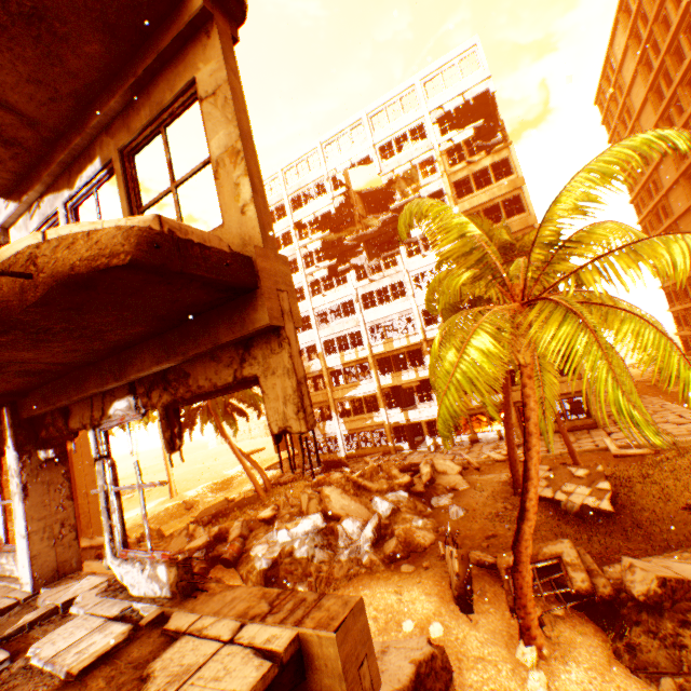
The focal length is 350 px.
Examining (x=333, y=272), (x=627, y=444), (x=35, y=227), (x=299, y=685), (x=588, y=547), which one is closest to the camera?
(x=299, y=685)

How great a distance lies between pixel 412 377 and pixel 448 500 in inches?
555

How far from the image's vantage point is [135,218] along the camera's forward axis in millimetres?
2119

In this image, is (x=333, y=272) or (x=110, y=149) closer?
(x=110, y=149)

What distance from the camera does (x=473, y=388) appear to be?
17.0 feet

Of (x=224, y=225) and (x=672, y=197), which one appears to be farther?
(x=672, y=197)

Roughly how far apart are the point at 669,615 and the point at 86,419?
10.6 metres

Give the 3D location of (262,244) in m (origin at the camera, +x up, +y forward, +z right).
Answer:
(0.86, 2.95, -0.71)

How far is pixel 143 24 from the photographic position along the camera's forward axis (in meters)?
3.35

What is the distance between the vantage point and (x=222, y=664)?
8.05ft

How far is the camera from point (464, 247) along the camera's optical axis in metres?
6.27

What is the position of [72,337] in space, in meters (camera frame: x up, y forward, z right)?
(0.07, 2.89, -2.28)

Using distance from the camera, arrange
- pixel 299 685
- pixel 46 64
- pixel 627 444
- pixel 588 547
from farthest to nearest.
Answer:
pixel 627 444 > pixel 588 547 > pixel 46 64 > pixel 299 685

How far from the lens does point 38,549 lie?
4785 millimetres

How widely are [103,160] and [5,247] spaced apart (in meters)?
2.70

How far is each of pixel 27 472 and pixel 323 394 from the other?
1125 inches

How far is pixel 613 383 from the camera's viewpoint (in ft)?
13.1

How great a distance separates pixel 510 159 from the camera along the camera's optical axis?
25.5m

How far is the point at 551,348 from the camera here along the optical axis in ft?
15.4

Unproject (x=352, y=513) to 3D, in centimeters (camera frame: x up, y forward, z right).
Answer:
(-692, 1424, 29)

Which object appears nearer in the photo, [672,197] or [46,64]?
[46,64]

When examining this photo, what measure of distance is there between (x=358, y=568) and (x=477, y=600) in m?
4.11

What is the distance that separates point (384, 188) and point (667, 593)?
1539 inches
